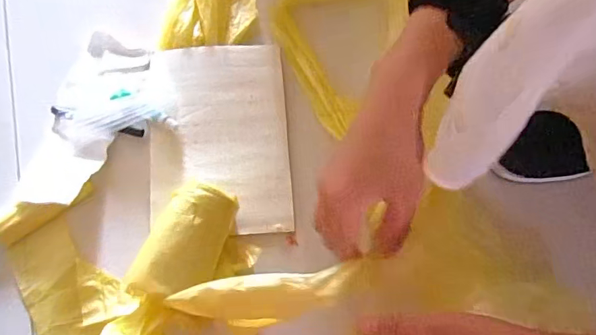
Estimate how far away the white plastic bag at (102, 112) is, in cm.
42.7
